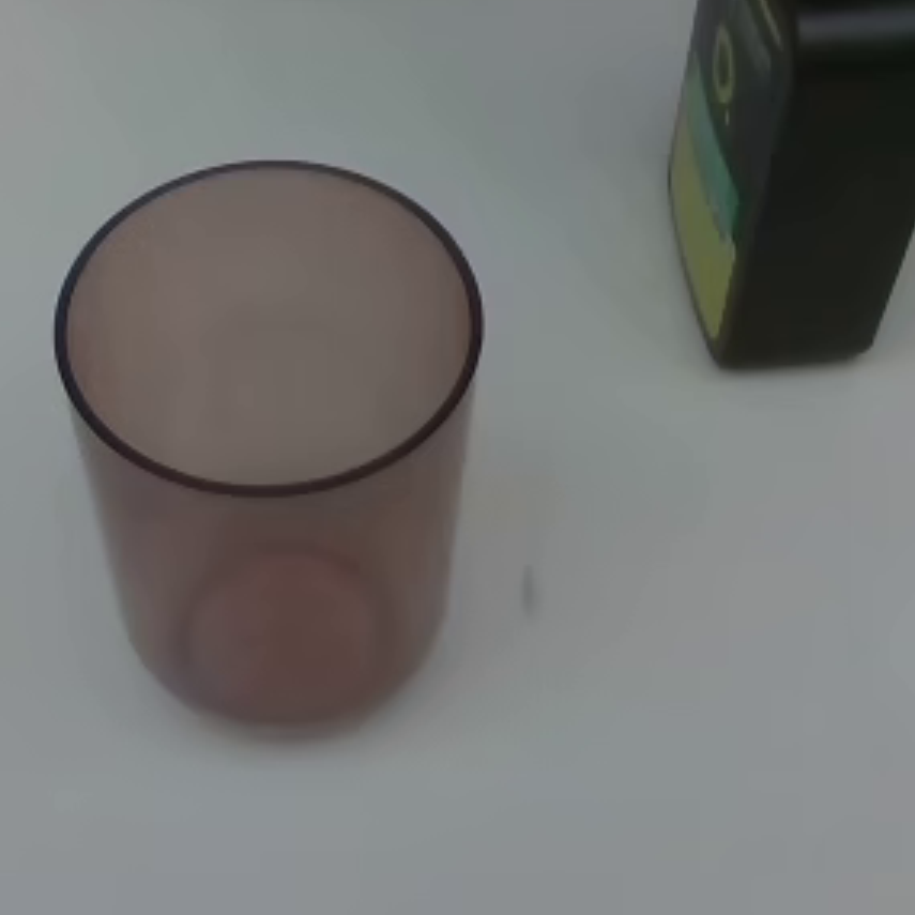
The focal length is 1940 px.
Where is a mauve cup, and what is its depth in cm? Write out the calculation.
Position in the image: (268, 322)
Opposite edges: (81, 444), (463, 444)
Apparent size = 463 - 81 = 382 px
True size ≈ 6.5 cm
Distance from the camera = focal length × true size / apparent size = 1940 × 6.5 / 382 = 33.0 cm
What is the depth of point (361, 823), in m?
0.378
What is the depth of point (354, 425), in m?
0.366
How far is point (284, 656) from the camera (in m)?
0.361
